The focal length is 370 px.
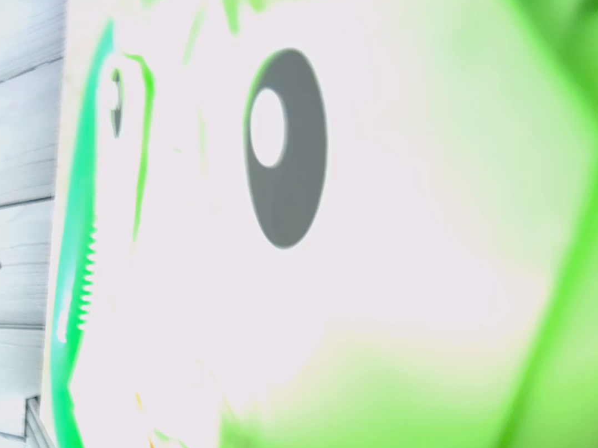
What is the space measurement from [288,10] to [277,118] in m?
0.022

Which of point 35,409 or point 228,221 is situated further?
point 35,409

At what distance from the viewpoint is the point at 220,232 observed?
11.0cm

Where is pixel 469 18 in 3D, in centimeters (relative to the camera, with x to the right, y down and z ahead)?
(2.6, -3.0, 6.4)

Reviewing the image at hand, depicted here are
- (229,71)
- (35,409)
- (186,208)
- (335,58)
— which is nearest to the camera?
(335,58)

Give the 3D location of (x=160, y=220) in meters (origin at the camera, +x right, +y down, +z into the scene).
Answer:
(-0.055, -0.001, 0.142)

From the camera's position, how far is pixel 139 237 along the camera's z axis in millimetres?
156

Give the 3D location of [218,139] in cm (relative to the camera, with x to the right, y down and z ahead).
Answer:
(-2.5, -2.3, 11.2)

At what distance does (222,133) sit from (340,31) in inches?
1.75

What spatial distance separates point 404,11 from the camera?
0.072 metres

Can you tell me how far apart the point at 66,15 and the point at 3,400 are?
0.675 metres

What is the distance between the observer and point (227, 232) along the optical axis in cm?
10.7

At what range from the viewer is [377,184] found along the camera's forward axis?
0.073m

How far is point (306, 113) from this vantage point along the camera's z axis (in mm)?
90

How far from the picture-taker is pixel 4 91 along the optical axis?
613 millimetres

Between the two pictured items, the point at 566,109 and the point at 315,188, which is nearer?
the point at 566,109

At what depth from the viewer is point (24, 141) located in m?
0.630

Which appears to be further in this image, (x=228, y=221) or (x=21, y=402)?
(x=21, y=402)

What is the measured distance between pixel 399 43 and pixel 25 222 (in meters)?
0.758

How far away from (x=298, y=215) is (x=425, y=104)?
0.037 m

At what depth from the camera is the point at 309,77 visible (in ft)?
0.290

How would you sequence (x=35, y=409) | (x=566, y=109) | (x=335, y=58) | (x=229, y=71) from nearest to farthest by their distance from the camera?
(x=566, y=109) → (x=335, y=58) → (x=229, y=71) → (x=35, y=409)
